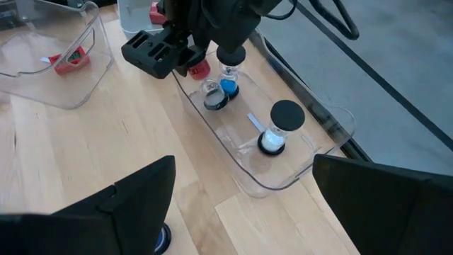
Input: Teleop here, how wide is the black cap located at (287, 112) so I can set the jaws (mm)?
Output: approx. 45 millimetres
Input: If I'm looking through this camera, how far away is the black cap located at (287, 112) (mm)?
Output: approx. 312 millimetres
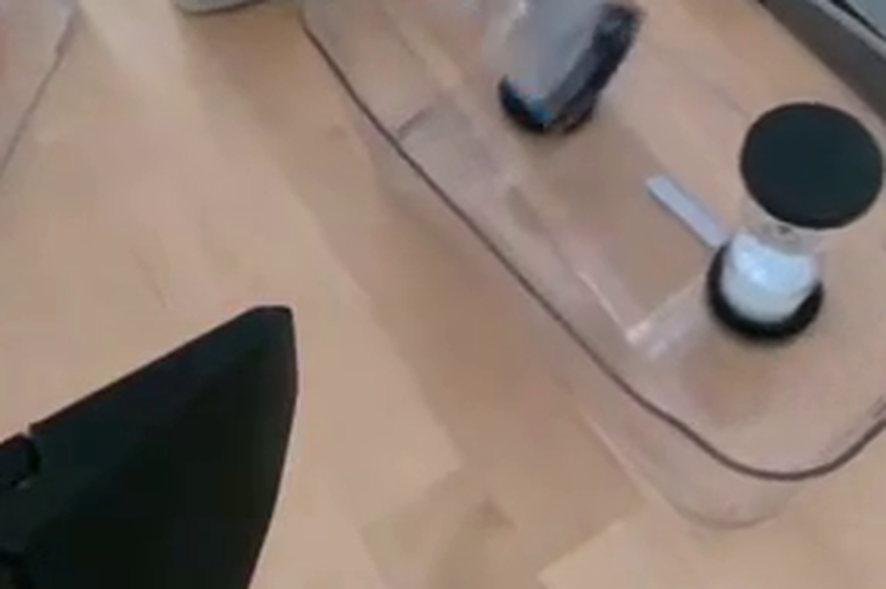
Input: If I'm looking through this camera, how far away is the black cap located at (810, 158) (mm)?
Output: approx. 328 millimetres
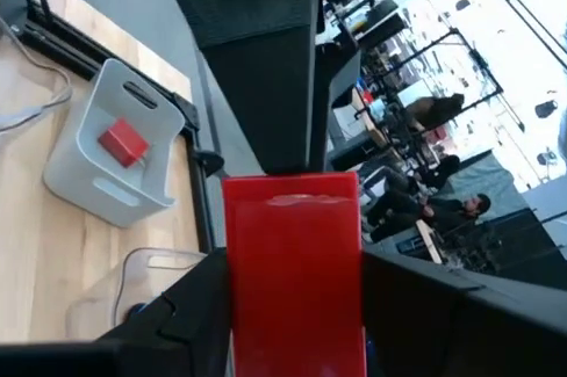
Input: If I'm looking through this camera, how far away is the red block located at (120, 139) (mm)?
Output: approx. 519 millimetres
